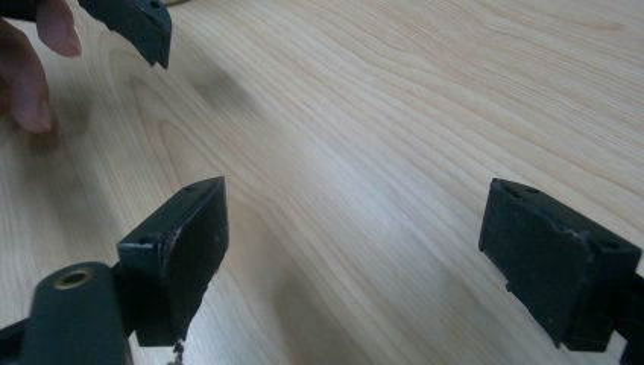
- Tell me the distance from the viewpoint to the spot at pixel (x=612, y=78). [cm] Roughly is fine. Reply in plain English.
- The distance from the camera to the spot at pixel (x=612, y=78) is 16 centimeters.
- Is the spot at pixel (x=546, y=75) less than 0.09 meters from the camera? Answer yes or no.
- no
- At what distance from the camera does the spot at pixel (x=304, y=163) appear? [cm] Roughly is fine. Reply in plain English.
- From the viewpoint of this photo, the spot at pixel (x=304, y=163) is 15 centimeters away.
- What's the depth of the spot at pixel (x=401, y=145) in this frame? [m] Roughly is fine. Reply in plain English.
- In camera coordinates, the spot at pixel (x=401, y=145) has a depth of 0.15 meters.
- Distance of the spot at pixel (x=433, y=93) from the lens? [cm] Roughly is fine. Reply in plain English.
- From where the picture was taken, the spot at pixel (x=433, y=93) is about 17 centimeters away.
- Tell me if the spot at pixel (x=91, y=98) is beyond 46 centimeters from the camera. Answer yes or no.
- no
